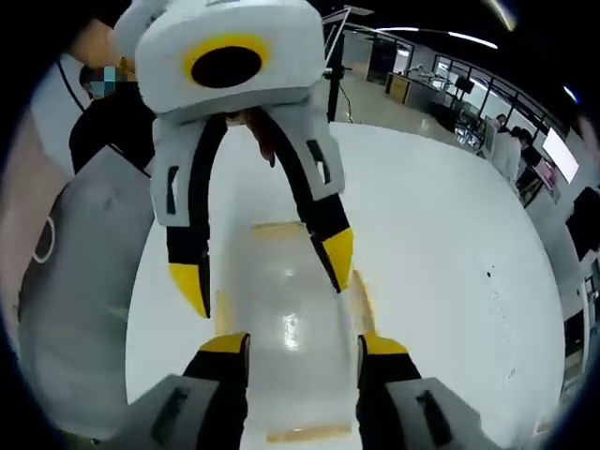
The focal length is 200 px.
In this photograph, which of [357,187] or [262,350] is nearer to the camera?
[262,350]

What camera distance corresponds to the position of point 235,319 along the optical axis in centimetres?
20.0

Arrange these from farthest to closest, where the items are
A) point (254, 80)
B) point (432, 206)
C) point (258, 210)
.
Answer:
1. point (432, 206)
2. point (258, 210)
3. point (254, 80)

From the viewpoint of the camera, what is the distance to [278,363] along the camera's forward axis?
176 millimetres

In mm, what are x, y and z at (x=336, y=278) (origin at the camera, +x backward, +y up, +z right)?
(-126, -26, 22)

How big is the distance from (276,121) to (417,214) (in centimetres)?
30.4

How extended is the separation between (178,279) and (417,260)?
11.22 inches

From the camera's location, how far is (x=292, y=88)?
0.233 feet

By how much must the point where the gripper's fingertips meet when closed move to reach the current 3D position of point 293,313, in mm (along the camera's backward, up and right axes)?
(-80, -27, -20)

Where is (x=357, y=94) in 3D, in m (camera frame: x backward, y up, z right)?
(-3.153, 3.013, 1.158)

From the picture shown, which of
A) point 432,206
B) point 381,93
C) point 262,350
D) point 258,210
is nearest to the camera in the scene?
point 262,350

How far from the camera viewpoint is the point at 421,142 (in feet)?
1.61

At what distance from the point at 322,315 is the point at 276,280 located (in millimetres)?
67

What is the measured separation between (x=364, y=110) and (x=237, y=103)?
10.992ft

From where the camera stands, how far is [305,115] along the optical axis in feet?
0.30

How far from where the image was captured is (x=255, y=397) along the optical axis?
0.500 feet

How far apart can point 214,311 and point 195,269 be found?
0.13m

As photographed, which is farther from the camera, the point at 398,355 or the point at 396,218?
the point at 396,218

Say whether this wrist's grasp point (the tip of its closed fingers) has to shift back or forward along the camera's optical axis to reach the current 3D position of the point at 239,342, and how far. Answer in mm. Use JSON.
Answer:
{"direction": "back", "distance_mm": 40}

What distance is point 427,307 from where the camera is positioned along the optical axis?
212 millimetres

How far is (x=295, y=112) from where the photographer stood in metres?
0.09

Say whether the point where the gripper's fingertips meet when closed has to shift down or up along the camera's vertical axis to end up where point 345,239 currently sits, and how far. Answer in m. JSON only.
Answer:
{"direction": "up", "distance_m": 0.055}

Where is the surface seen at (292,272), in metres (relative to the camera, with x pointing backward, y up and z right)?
(-0.236, -0.040, -0.011)

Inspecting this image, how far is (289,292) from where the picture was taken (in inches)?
8.71

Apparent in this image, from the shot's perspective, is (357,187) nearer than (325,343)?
No

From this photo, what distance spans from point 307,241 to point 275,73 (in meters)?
0.21

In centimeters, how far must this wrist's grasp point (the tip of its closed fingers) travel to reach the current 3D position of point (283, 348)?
8.8
